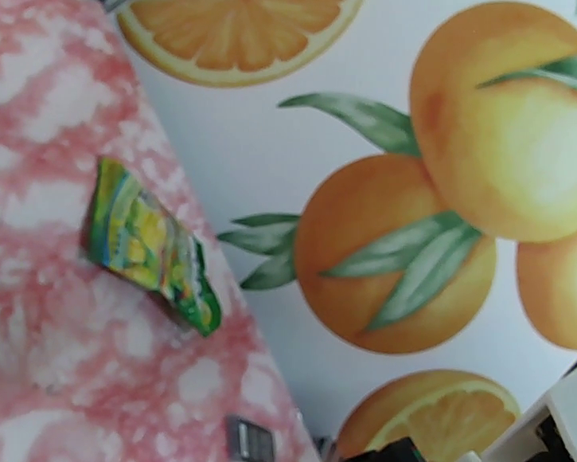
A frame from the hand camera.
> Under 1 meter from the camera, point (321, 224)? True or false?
true
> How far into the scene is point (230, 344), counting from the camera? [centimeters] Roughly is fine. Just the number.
59
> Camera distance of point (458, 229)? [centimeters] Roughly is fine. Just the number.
67
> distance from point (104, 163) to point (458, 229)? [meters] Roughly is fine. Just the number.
0.43
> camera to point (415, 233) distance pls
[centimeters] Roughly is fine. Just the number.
68
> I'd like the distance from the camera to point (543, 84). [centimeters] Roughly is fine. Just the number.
60
